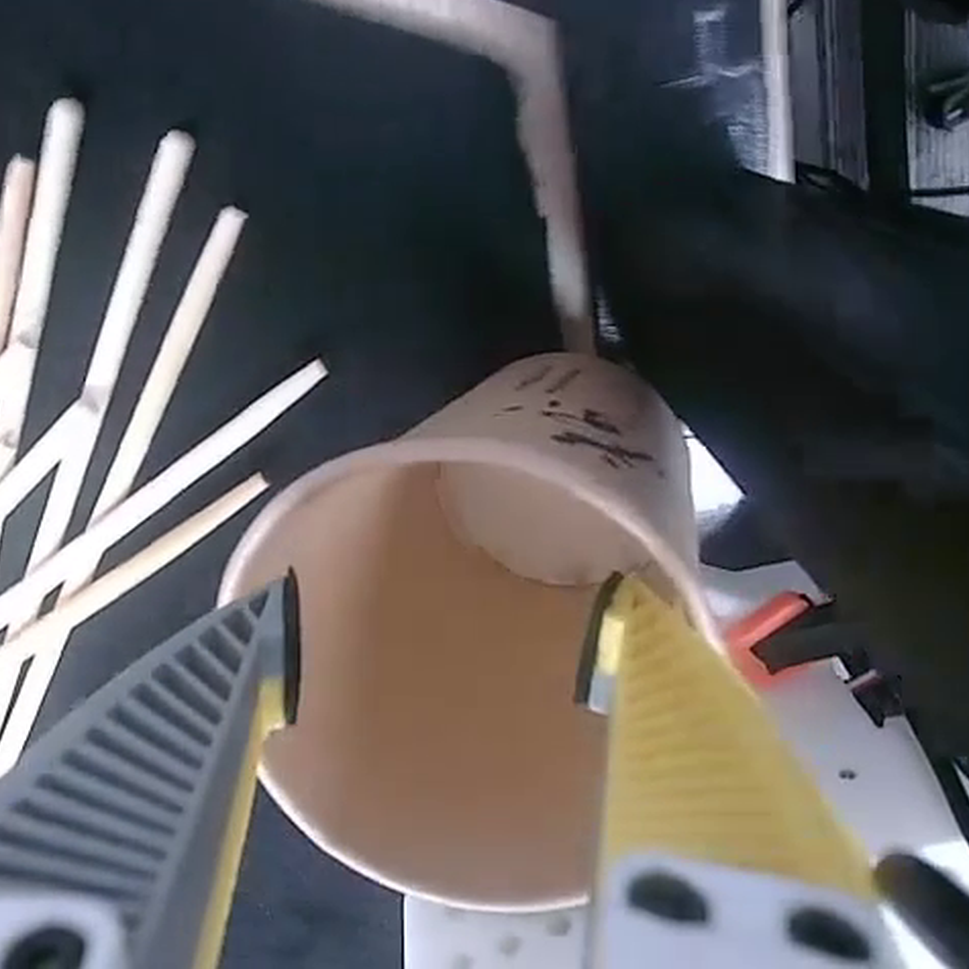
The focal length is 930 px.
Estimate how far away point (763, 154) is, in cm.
18.8
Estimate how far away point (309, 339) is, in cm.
20.5
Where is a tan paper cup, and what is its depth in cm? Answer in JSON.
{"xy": [449, 549], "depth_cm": 22.2}
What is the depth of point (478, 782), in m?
0.169
